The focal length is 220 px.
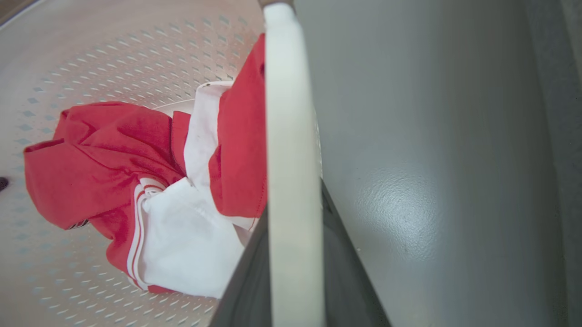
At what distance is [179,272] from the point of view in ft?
0.548

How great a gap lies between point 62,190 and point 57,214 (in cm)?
2.2

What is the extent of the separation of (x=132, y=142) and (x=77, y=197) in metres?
0.061

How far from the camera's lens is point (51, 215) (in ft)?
0.559

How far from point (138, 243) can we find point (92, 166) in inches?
2.72

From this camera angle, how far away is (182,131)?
0.629 feet

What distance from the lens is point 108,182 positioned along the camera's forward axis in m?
0.174

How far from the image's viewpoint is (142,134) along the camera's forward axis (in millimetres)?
184

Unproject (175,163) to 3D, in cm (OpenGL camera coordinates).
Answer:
(-10.0, -0.1, -19.2)

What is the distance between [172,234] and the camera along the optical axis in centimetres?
16.6

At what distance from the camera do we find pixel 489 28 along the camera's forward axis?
0.180 metres

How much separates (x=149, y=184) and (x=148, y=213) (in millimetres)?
22

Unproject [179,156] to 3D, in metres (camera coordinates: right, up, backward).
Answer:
(-0.095, 0.006, -0.189)

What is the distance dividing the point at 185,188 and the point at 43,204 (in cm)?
11.8

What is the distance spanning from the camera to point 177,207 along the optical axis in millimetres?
164

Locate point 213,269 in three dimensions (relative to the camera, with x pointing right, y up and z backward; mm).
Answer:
(-58, -79, -164)

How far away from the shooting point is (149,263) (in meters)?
0.168
